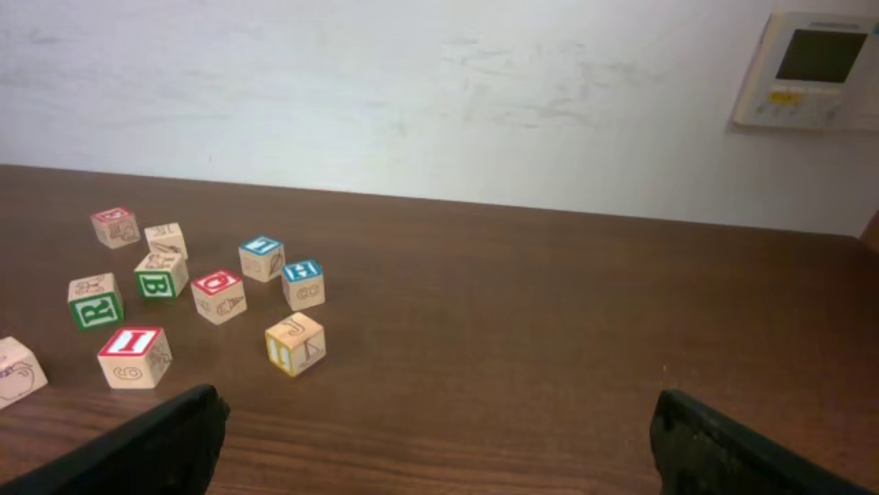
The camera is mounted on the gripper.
Of the left or right border of the picture, which does the beige block at x=135, y=358 sit nearer to? Answer: left
If the green-faced block at x=92, y=290 were pushed directly toward the centre of the photo, which way would it move in the image, left or right? Answer: right
Where should a robot be, left or right of the beige block at x=135, y=358, to push it away from the side edge of the picture it's nearest? Answer: left
